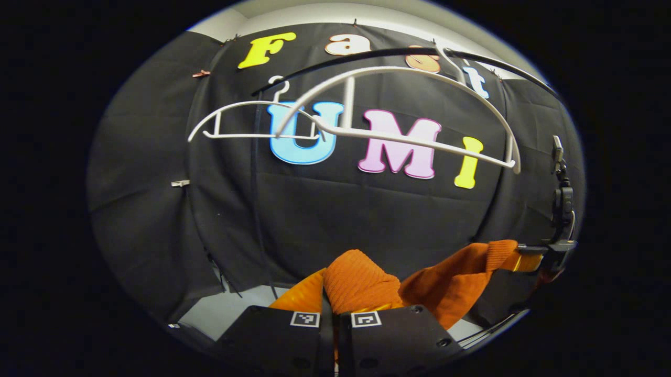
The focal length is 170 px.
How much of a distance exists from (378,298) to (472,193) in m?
0.76

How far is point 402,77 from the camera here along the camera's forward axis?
558mm

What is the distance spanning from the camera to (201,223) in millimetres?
757

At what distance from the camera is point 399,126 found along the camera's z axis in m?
0.61

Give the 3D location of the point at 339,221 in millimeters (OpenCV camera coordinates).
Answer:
(20, 149, 717)

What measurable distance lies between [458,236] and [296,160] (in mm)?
870

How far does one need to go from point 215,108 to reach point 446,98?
1.16 metres

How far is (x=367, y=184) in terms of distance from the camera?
0.67 metres

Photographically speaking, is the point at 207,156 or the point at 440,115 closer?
the point at 440,115

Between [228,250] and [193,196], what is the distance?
1.385 feet

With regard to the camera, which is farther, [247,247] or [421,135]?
[247,247]

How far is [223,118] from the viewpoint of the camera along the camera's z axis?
2.117ft

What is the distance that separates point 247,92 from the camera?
1.997 ft

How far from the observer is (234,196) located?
2.431 ft

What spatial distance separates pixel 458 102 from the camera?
19.95 inches

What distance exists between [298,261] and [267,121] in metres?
0.81

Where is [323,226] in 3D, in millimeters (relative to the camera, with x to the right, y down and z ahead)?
(-49, 179, 731)

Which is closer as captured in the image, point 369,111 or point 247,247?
point 369,111

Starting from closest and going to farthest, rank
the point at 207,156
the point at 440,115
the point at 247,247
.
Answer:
the point at 440,115, the point at 207,156, the point at 247,247

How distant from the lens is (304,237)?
76.2cm

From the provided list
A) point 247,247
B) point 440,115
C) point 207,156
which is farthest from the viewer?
point 247,247

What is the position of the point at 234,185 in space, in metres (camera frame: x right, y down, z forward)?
(-0.497, -0.034, 0.727)

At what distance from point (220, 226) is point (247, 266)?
330 millimetres
